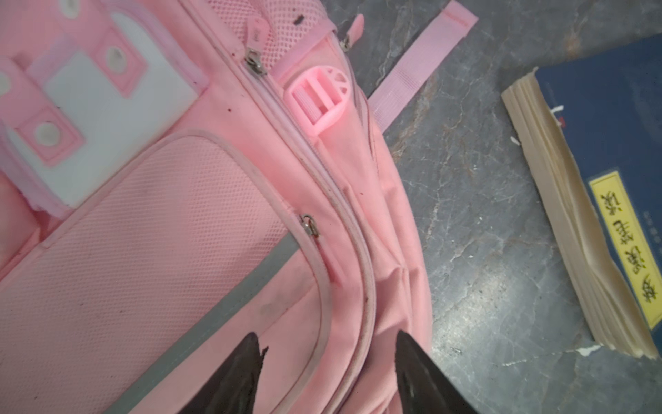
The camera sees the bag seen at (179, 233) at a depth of 12.2cm.
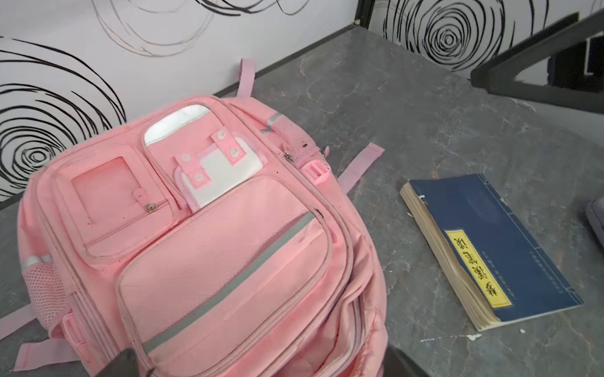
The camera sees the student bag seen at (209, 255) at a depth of 30.5cm.
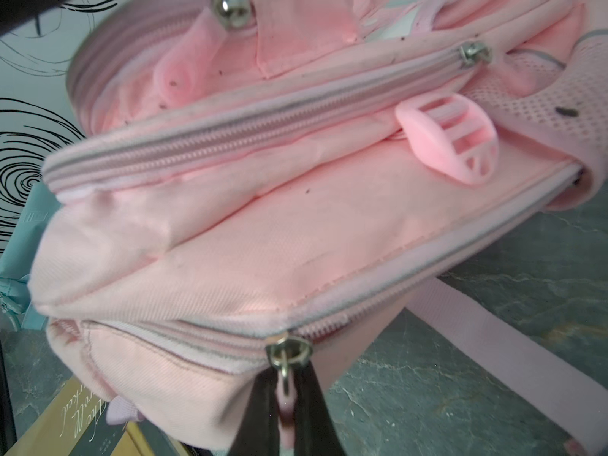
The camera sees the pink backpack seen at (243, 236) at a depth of 8.1cm.
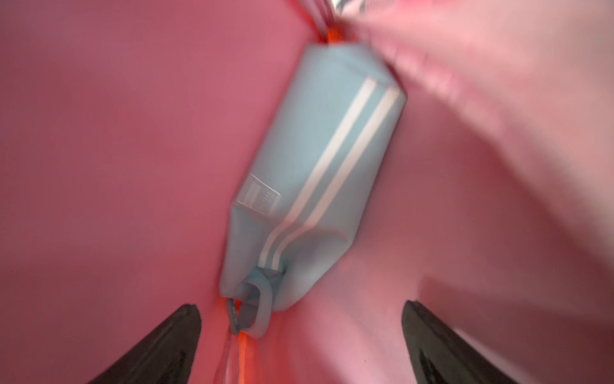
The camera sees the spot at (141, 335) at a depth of 12.8cm.
